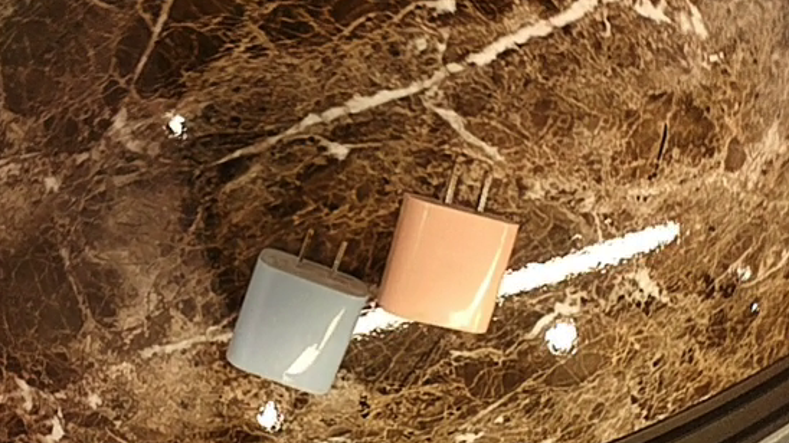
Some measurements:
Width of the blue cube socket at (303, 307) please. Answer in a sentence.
The width of the blue cube socket at (303, 307) is 0.040 meters.
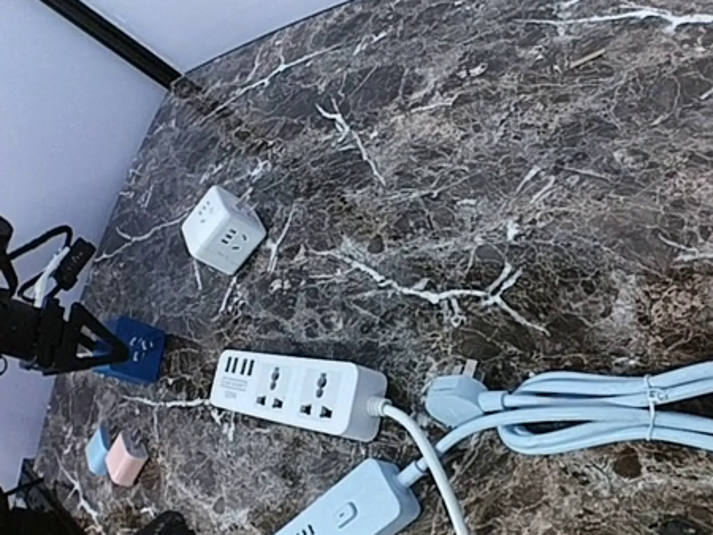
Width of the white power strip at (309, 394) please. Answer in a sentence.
The width of the white power strip at (309, 394) is 0.048 meters.
